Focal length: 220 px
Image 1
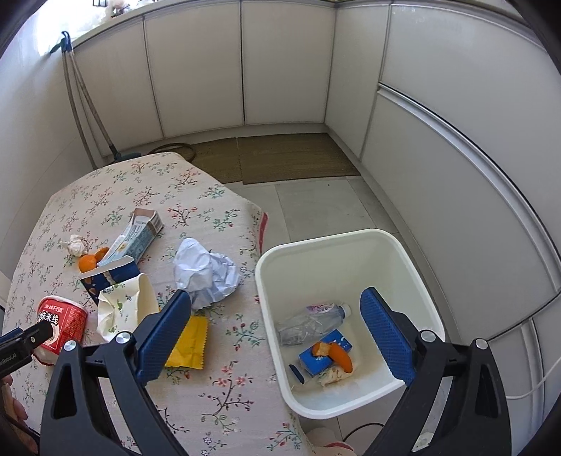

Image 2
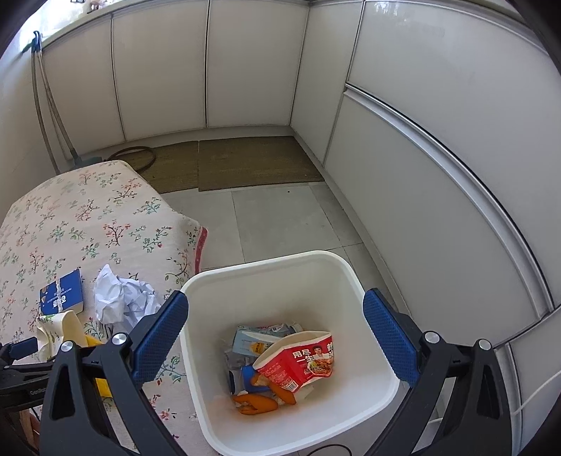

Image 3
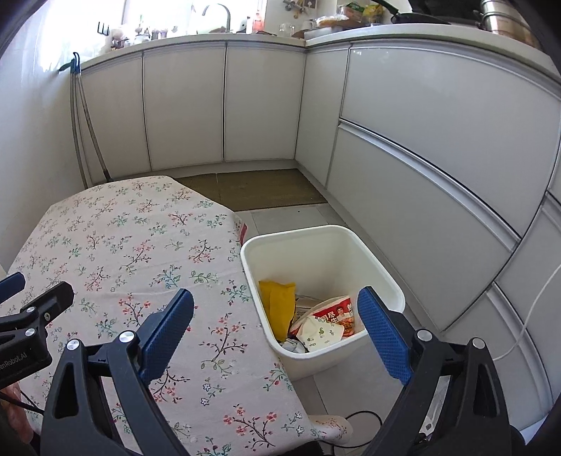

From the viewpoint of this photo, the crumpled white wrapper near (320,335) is 39 centimetres away.
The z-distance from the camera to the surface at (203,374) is 19 centimetres.
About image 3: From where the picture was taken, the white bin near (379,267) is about 35 centimetres away.
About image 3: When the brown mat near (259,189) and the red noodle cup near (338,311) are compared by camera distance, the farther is the brown mat.
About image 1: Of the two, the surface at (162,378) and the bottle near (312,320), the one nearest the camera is the surface at (162,378).
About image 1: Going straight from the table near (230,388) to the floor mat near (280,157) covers 88 centimetres.
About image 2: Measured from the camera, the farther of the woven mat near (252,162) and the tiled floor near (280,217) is the woven mat.
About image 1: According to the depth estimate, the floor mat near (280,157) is 92 centimetres from the camera.
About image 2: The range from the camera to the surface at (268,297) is 31 centimetres.
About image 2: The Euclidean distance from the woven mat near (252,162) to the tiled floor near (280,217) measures 32 centimetres.
